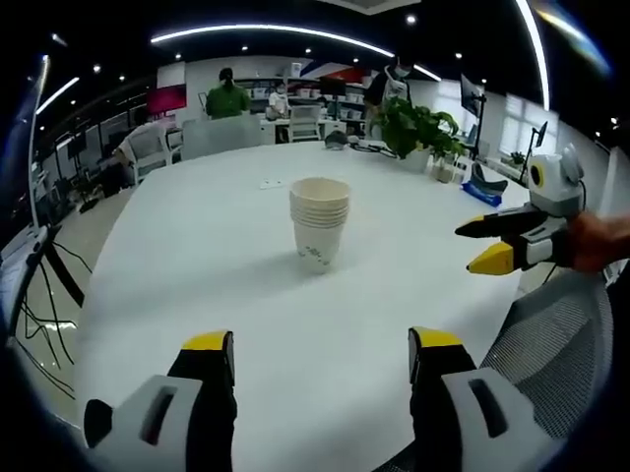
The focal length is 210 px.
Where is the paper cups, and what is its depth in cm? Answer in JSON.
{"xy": [318, 221], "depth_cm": 23.8}
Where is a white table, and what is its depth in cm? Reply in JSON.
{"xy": [197, 295], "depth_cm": 24.8}
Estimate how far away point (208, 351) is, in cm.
7.8
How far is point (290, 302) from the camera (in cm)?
25.6
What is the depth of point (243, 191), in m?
0.533
